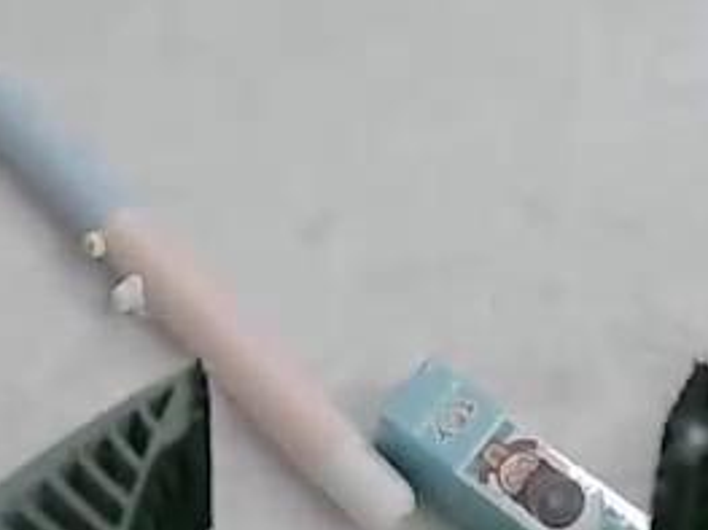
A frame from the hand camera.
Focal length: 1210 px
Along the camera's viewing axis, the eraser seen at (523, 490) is 8 in out.
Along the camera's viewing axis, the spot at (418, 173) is 10 in out.
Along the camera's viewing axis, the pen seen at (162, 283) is 9 in out.
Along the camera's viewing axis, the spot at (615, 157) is 10 in out.
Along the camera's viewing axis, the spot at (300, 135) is 10 in out.
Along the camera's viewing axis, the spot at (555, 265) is 9 in out.
